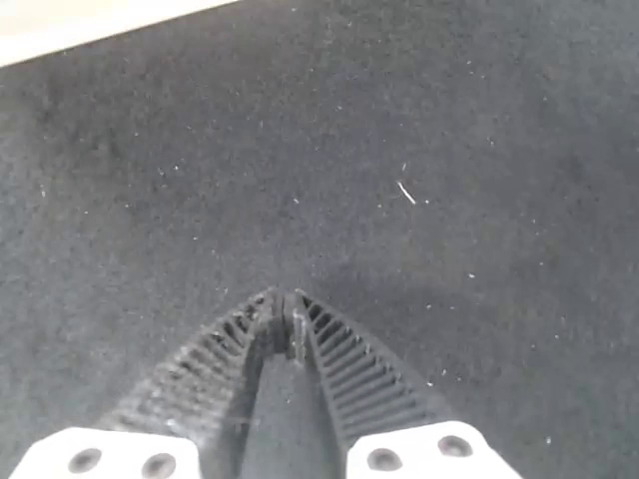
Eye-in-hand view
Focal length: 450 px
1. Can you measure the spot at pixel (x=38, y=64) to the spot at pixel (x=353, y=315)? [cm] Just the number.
13.5
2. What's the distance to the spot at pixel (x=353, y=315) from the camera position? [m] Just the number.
0.140
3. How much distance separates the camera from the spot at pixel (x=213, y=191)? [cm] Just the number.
14.7
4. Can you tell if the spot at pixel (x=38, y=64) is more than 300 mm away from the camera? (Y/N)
N.
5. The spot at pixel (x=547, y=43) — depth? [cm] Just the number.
15.1
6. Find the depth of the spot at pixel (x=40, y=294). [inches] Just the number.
5.7
